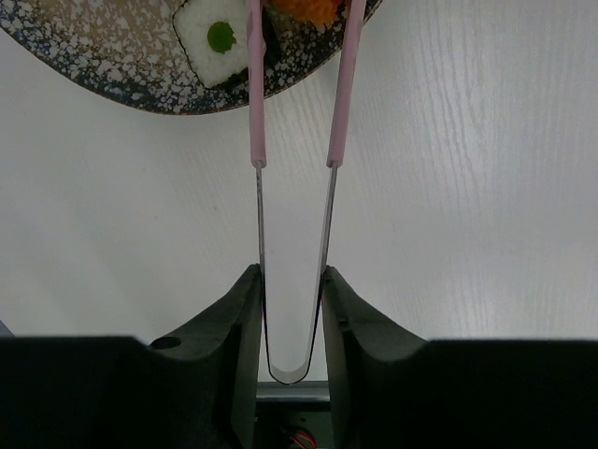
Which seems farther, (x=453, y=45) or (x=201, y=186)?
(x=201, y=186)

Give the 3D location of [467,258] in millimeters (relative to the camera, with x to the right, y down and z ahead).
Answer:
(115, 21, 250)

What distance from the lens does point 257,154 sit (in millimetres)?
145

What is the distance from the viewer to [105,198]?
28.0cm

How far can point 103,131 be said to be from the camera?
0.249m

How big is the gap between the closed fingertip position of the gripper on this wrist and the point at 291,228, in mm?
116

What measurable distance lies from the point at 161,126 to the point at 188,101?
1.68 inches

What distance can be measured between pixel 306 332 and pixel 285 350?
0.110ft

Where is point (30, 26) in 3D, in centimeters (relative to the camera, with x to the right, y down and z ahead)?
(-15.3, -11.4, 20.4)

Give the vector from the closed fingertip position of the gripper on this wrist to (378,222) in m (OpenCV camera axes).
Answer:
(0.055, -0.023, 0.098)

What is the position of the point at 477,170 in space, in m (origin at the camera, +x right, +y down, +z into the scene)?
(0.107, -0.034, 0.218)

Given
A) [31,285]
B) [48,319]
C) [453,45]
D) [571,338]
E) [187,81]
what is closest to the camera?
[453,45]

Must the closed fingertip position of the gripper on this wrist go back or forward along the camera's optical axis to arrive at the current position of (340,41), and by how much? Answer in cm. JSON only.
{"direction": "forward", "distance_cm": 2.8}

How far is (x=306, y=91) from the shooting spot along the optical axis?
211 mm

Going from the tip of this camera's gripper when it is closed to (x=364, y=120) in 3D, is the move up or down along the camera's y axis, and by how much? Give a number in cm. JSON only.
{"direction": "up", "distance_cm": 8.3}

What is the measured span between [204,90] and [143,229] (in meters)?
0.135

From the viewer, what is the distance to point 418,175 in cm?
22.6

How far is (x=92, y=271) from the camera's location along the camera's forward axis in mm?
328

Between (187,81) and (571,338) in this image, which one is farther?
(571,338)

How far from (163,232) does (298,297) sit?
0.120m

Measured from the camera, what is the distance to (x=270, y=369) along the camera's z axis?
1.170 ft

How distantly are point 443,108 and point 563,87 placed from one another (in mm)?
59

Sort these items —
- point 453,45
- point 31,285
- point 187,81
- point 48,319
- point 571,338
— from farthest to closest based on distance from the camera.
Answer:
point 48,319
point 31,285
point 571,338
point 187,81
point 453,45

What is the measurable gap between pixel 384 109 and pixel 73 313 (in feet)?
1.170

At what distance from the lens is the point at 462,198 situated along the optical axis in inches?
9.01

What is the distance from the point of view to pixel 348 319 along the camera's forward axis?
9.2cm

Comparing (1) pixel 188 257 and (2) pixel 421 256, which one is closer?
(2) pixel 421 256
